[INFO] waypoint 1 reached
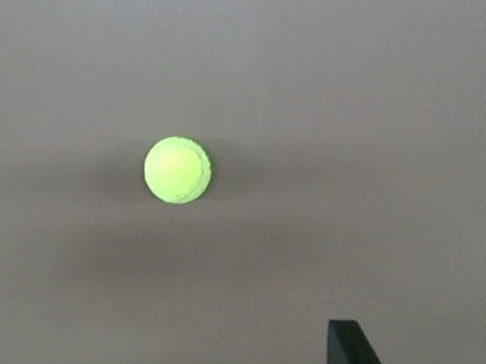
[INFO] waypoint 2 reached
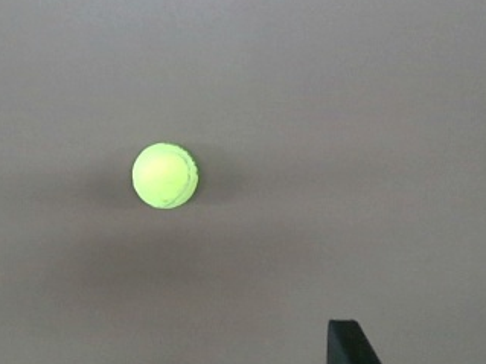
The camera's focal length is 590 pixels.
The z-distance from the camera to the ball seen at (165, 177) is 58.0cm.
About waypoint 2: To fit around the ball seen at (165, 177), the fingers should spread 6.7cm.
